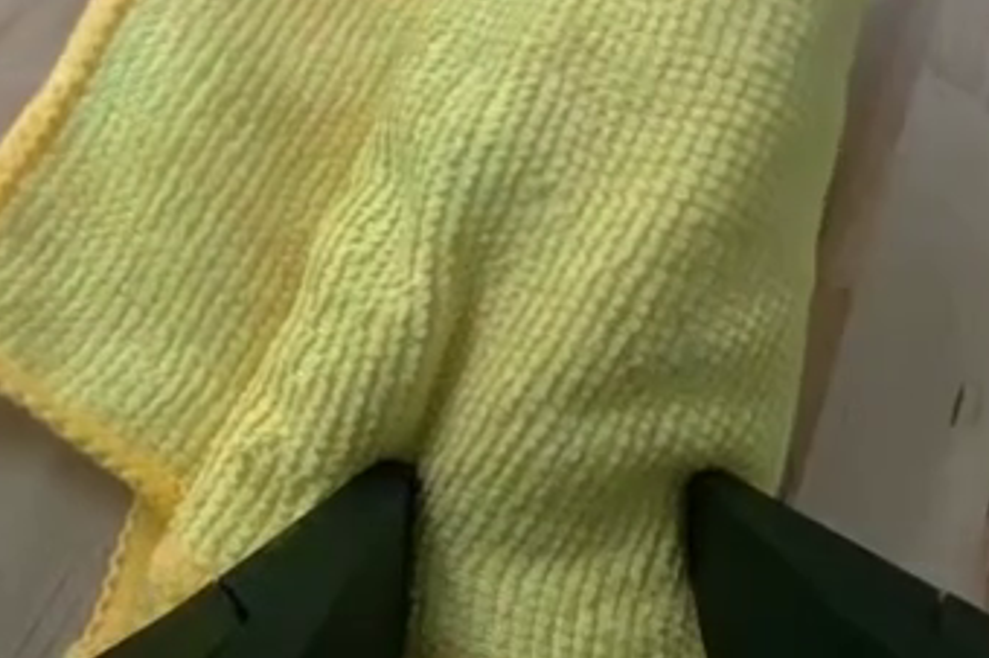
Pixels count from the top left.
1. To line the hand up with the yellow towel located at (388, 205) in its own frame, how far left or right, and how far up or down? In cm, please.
Shift 2.0 centimeters to the left and 3.5 centimeters up.
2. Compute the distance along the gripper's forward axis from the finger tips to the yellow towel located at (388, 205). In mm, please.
Roughly 8 millimeters.
